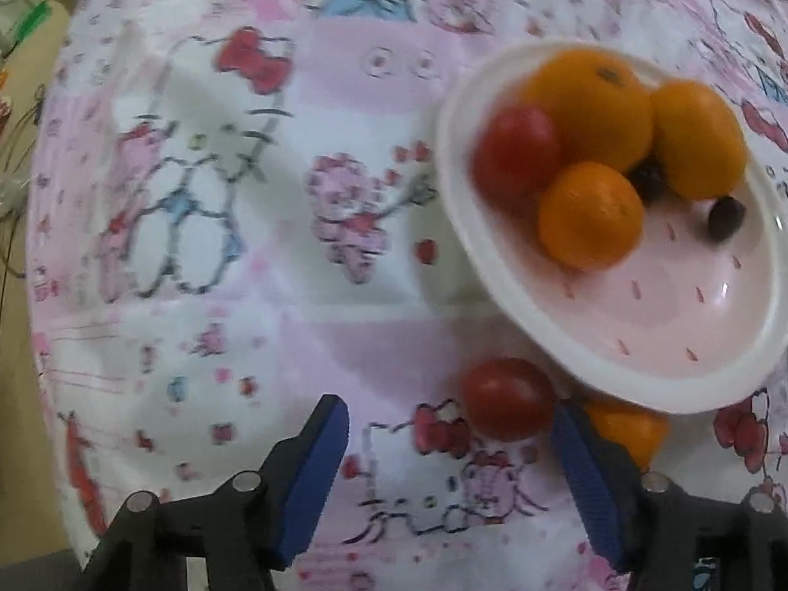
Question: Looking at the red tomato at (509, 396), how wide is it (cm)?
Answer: 3.1 cm

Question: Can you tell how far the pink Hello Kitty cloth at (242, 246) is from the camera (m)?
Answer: 0.135 m

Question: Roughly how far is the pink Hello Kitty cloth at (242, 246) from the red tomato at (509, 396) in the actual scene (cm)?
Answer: 11.3 cm

